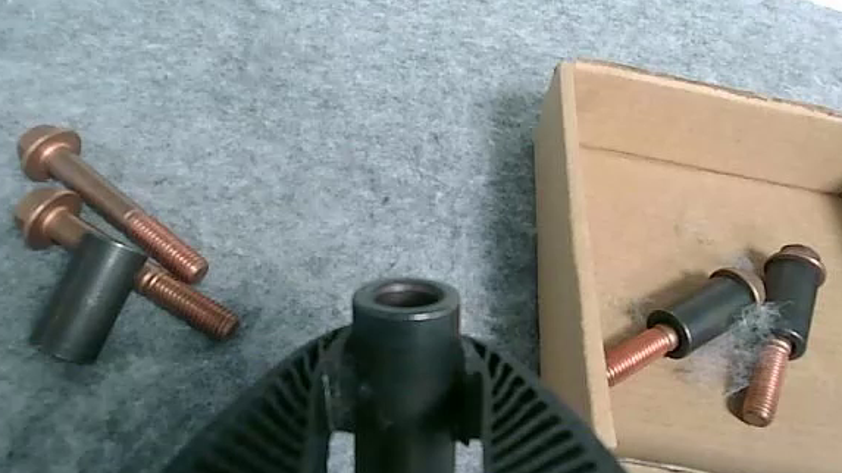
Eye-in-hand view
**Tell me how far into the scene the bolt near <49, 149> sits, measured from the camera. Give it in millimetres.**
About 211 millimetres.

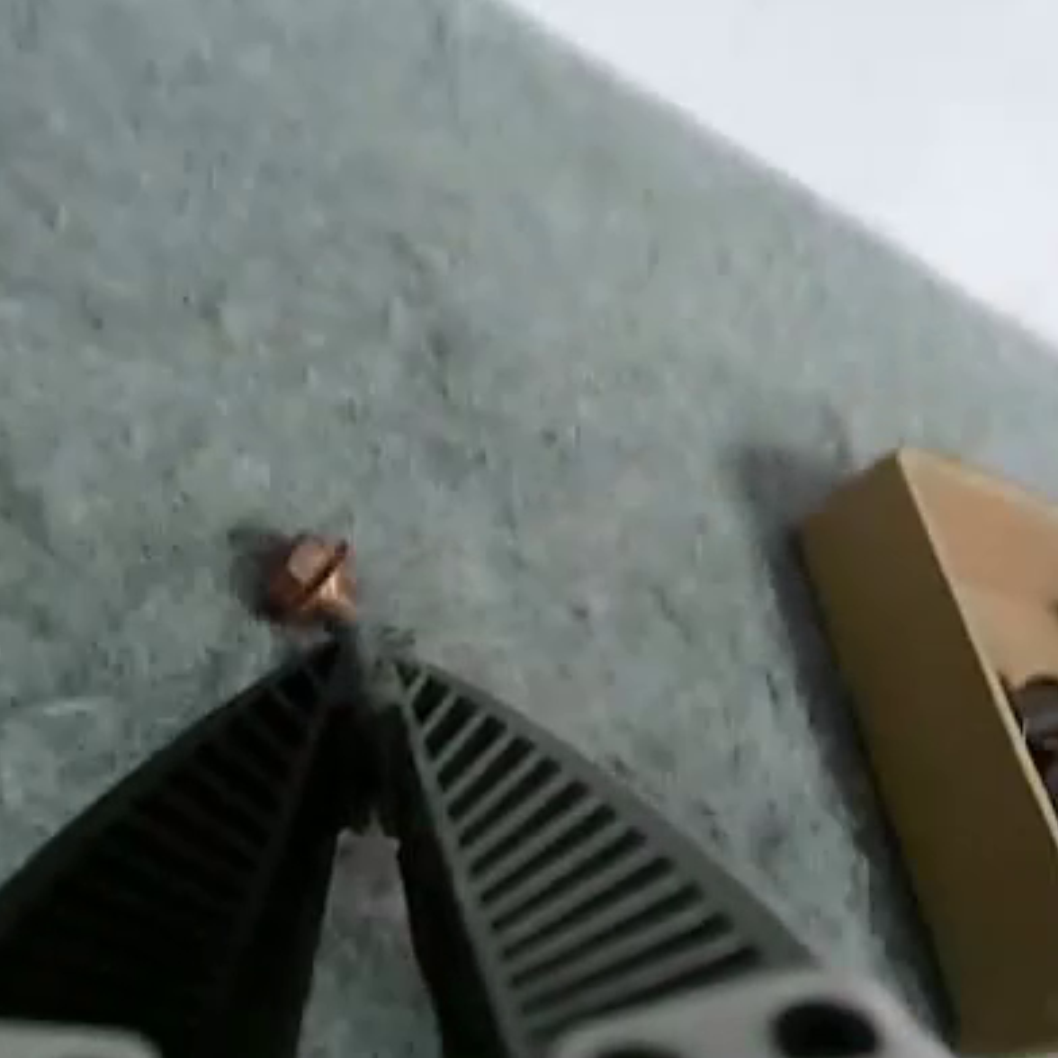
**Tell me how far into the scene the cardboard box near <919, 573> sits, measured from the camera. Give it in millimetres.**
About 312 millimetres.

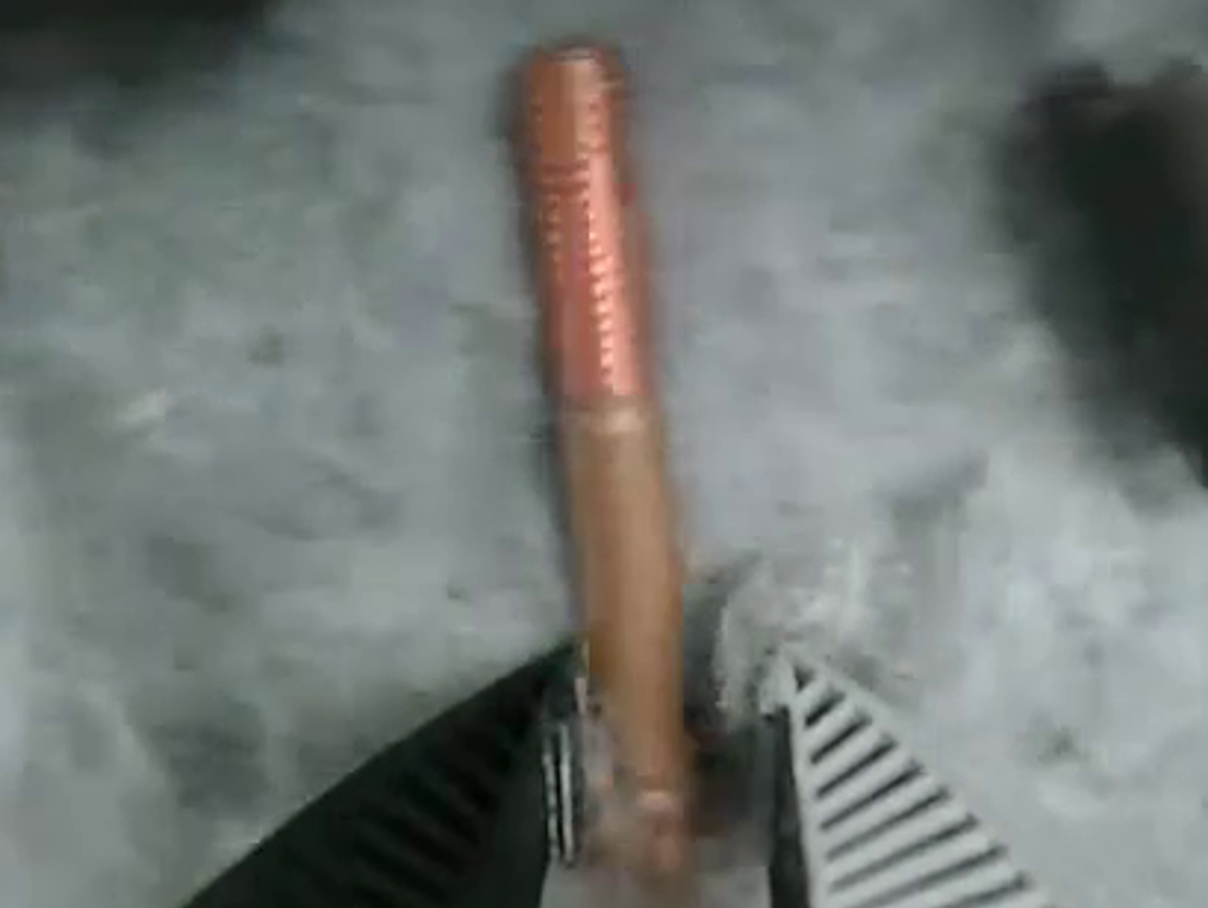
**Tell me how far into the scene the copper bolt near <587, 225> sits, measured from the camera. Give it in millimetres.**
About 114 millimetres.

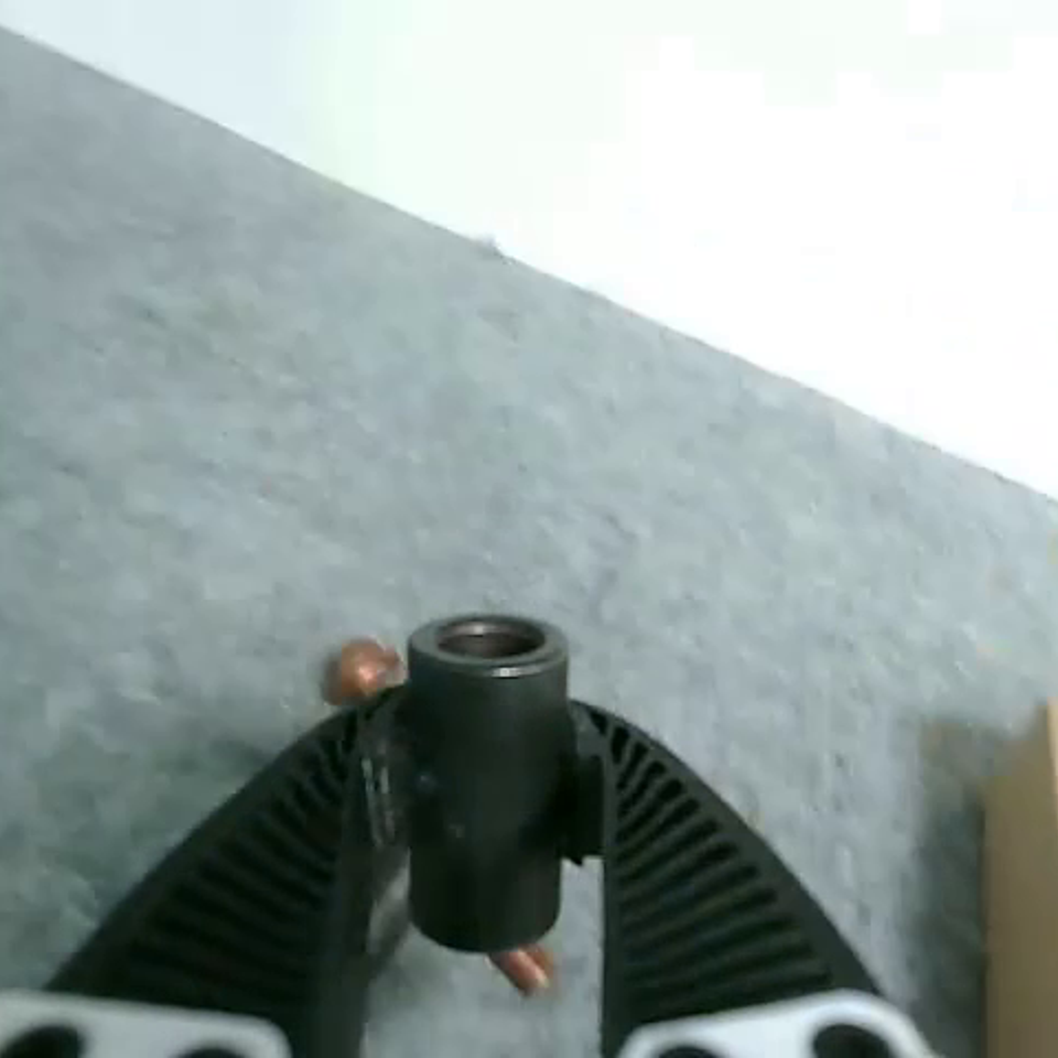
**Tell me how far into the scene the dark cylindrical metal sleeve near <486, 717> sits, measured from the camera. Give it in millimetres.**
About 111 millimetres.

